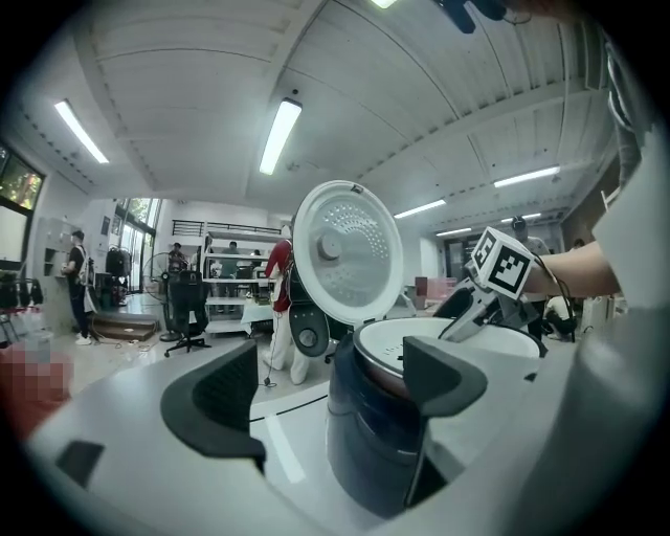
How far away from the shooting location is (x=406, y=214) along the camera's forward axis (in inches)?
133.46

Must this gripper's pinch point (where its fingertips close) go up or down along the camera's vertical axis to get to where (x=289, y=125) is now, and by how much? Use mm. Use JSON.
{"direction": "up", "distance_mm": 1401}

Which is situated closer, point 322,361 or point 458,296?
point 458,296

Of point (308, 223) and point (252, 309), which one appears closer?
point (308, 223)

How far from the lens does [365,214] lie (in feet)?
1.031

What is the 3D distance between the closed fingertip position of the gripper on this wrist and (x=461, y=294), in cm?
26.5

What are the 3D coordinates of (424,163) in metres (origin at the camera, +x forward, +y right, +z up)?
(2.146, 1.519, 1.690)

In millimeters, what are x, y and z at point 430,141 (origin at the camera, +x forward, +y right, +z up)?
(1662, 1365, 1730)

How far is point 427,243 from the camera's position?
15.734 feet

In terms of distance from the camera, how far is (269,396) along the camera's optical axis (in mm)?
1195

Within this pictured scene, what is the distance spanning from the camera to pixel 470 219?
405.4 cm

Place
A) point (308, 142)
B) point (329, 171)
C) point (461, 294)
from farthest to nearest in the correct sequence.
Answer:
point (329, 171), point (308, 142), point (461, 294)

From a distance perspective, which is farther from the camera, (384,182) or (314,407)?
(384,182)

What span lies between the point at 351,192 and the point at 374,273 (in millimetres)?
173

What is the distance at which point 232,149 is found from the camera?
1707mm

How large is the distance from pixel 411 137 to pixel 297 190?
2327mm

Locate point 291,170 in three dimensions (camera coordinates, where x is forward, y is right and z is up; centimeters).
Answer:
(194.9, -57.9, 131.4)

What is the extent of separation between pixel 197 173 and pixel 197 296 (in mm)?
2137

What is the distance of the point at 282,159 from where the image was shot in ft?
7.116

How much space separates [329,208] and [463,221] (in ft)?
19.506

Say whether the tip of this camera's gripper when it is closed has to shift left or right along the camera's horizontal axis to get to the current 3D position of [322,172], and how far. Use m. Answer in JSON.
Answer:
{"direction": "left", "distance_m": 0.195}

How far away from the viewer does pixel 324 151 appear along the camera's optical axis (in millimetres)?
2060

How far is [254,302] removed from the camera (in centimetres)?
223.1

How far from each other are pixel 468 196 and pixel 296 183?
392.9cm

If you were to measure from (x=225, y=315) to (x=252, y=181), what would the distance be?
9.185 ft

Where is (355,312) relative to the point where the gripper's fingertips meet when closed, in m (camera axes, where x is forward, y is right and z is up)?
(0.171, 0.032, -0.034)

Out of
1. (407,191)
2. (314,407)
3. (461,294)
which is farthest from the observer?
(407,191)
